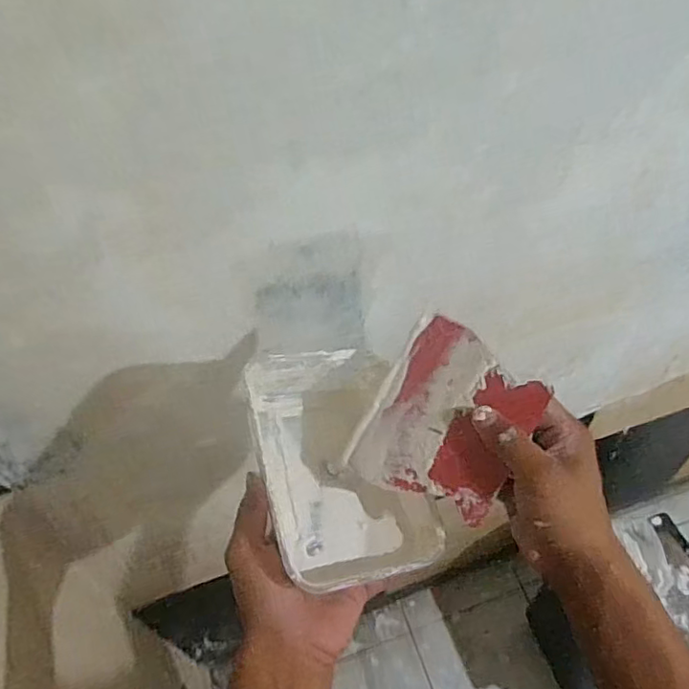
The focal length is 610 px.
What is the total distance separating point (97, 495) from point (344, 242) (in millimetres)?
401

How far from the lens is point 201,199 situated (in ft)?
1.514

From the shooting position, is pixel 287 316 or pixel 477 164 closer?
pixel 477 164

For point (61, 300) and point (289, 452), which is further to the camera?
point (61, 300)

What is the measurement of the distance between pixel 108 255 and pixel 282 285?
13.4 centimetres

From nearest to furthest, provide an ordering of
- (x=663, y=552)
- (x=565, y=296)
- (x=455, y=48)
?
(x=455, y=48)
(x=565, y=296)
(x=663, y=552)

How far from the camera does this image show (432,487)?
39.0 centimetres

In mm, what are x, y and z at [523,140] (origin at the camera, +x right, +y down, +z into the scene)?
(153, -169, 519)

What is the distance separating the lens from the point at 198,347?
0.577 m

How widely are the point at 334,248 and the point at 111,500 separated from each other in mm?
400

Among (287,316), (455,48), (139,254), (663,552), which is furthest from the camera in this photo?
(663,552)

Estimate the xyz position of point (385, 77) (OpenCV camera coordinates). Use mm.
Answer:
(31, -179, 440)

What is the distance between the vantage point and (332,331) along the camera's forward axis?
0.605 m

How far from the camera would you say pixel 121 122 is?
413 mm

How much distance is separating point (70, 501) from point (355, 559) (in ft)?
1.301

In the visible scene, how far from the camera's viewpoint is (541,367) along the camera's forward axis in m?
0.782

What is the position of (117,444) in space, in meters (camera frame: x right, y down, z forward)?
(-0.226, 0.105, 0.645)

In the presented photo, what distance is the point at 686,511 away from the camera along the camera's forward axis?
4.707 feet

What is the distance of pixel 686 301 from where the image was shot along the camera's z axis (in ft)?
2.546

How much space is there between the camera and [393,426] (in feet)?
1.359

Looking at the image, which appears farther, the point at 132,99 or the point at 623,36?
the point at 623,36

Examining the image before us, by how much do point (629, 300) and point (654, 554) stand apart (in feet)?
1.671

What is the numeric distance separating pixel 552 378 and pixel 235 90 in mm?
566
